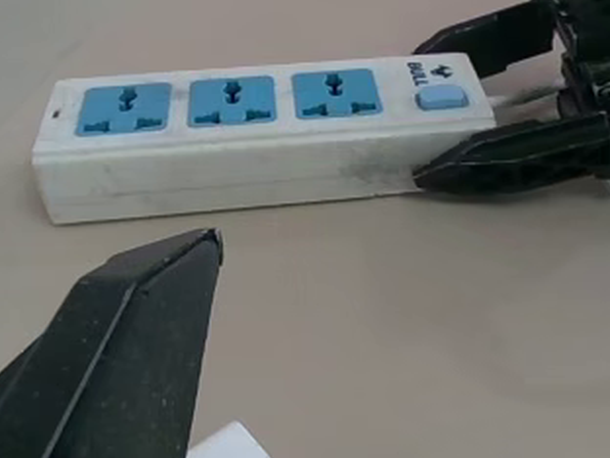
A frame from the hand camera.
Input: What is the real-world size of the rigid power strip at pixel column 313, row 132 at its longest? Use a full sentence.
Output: The object referred to as the rigid power strip at pixel column 313, row 132 is roughly 17.4 centimetres long.
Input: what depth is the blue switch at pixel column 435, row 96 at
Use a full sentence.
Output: The camera depth at the blue switch at pixel column 435, row 96 is 31.2 centimetres.
